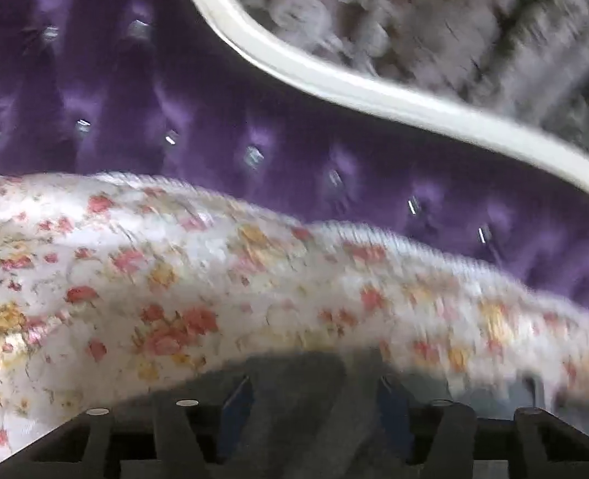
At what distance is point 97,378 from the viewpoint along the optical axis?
0.650ft

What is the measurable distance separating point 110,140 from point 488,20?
0.435 metres

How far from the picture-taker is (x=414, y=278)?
395 mm

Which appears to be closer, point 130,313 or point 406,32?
point 130,313

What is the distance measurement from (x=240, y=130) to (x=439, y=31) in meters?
0.254

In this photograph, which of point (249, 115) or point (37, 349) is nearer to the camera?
point (37, 349)

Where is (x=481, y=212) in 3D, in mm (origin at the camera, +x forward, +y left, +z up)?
(450, -219, 36)

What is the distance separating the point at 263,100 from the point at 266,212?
0.121 m

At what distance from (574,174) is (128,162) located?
546 millimetres

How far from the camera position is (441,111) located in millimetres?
438

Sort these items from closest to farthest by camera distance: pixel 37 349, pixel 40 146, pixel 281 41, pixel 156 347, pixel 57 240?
pixel 37 349 < pixel 156 347 < pixel 57 240 < pixel 40 146 < pixel 281 41

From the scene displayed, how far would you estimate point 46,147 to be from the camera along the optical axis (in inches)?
14.77

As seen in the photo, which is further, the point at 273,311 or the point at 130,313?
the point at 273,311

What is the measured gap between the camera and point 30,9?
0.302 meters

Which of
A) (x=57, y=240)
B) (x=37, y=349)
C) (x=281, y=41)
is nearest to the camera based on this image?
(x=37, y=349)

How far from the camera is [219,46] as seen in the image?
400 mm

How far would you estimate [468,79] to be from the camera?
43.3 centimetres

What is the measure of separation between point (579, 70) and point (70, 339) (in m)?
0.580

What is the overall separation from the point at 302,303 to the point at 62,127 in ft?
1.024

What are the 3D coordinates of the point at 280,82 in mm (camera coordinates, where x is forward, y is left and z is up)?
(421, 16, 170)

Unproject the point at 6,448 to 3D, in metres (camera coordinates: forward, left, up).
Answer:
(0.142, 0.142, -0.094)

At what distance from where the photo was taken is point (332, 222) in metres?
0.460

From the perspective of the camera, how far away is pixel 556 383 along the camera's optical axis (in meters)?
0.316
